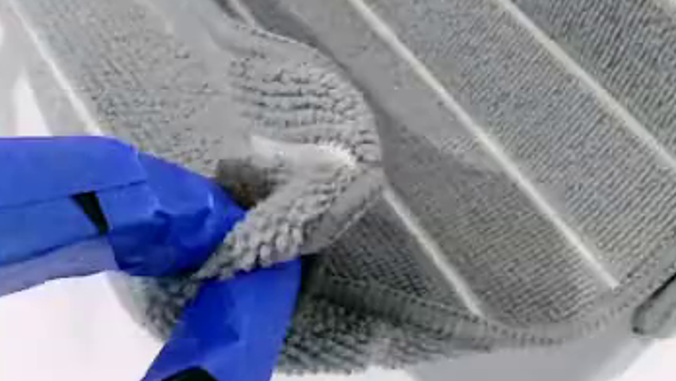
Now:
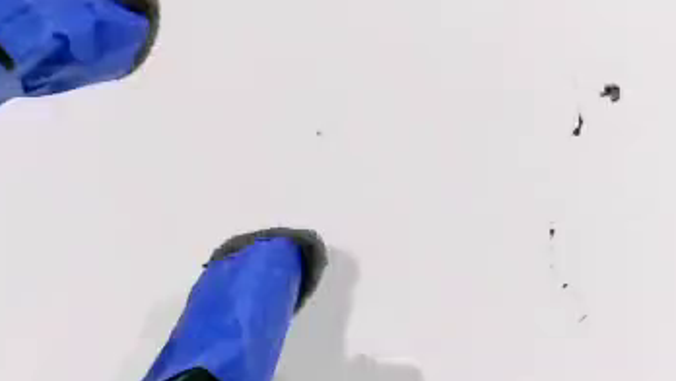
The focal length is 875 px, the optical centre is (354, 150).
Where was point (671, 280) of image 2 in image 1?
out of view
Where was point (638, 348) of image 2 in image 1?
out of view
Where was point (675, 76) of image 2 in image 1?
out of view
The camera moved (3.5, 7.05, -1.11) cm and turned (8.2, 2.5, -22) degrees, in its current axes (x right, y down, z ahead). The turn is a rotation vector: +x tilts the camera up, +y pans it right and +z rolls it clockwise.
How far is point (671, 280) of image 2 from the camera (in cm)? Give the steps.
In image 1: out of view, so can't triangulate
Estimated depth ~ 13.9 cm
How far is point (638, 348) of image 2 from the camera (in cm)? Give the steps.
In image 1: out of view, so can't triangulate
Estimated depth ~ 13.9 cm
